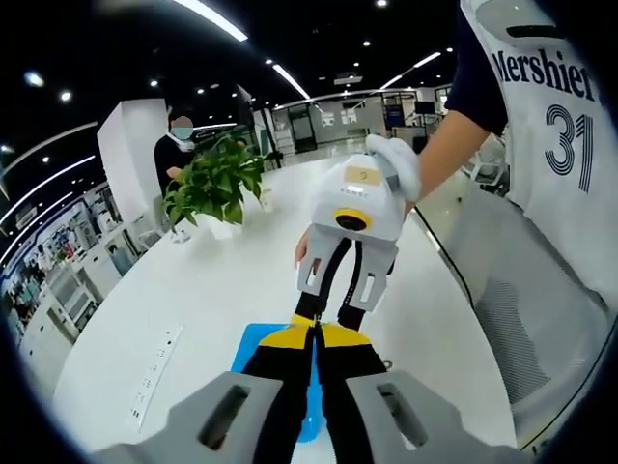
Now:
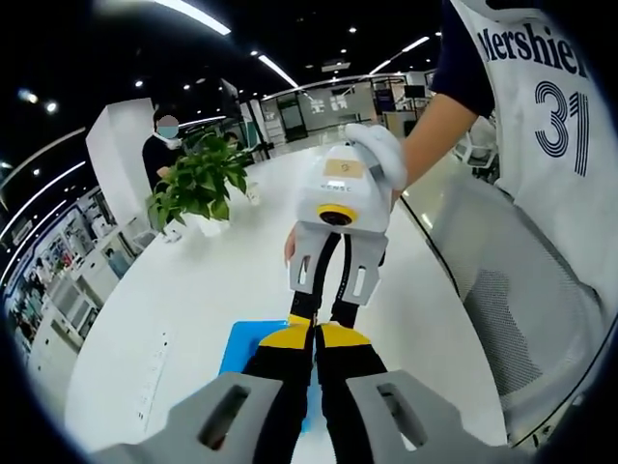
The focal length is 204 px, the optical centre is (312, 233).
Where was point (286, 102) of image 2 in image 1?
[297, 113]
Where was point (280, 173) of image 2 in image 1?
[293, 181]
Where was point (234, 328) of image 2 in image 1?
[246, 330]
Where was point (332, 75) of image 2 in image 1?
[344, 89]
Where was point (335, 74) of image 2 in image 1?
[347, 88]
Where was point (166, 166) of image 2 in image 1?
[177, 167]
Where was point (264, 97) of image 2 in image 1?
[275, 106]
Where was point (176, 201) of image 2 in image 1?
[189, 201]
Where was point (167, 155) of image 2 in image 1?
[179, 156]
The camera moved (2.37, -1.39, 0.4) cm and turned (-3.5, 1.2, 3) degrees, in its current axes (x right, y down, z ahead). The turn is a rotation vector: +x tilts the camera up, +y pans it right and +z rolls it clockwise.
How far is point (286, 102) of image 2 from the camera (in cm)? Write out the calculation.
In image 1: (297, 113)
Lens distortion: too large to triangulate
Estimated depth ≈ 524.2 cm
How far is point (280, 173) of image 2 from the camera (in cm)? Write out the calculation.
In image 1: (293, 181)
Lens distortion: small
Corrected for the turn = (293, 181) rotated by (3.5, -1.2, -3) degrees = (285, 169)
Shift in x = 285 - 280 = 5 px, too small to triangulate
Estimated depth ≈ 117.7 cm
